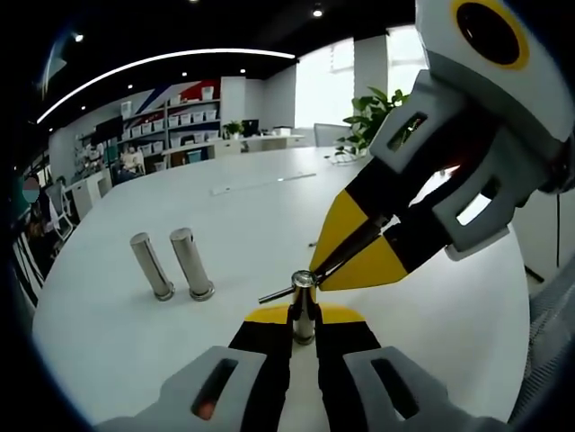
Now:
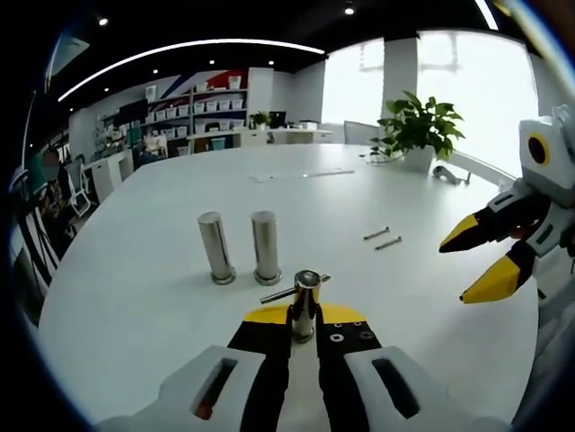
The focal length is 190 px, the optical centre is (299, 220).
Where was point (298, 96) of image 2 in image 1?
[271, 103]
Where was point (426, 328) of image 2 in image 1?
hidden
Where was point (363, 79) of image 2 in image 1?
[334, 80]
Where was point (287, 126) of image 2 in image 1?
[261, 133]
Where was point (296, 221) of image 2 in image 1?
[242, 232]
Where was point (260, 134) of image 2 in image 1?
[233, 144]
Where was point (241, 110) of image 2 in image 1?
[214, 121]
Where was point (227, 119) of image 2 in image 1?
[202, 131]
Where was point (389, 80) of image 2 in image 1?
[359, 79]
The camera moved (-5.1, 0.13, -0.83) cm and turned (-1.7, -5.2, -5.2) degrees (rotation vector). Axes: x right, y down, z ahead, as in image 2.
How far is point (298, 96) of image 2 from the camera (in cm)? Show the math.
Same point in image 1: (271, 103)
Lens distortion: too large to triangulate
Depth ≈ 445.4 cm
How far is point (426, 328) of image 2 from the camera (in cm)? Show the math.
Same point in image 1: hidden, so can't triangulate
Depth ≈ 11.6 cm
